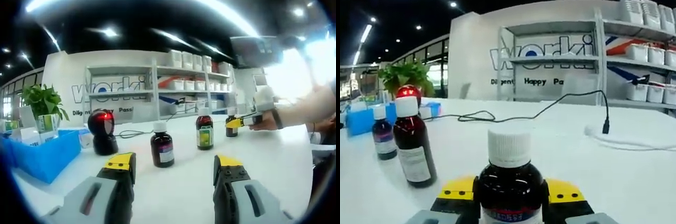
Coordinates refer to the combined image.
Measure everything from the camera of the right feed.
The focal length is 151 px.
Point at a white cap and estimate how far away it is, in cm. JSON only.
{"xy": [509, 145], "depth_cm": 8.2}
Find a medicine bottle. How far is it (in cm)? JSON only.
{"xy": [510, 196], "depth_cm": 7.8}
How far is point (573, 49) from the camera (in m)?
2.264
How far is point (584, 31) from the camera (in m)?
2.038
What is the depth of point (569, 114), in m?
0.609
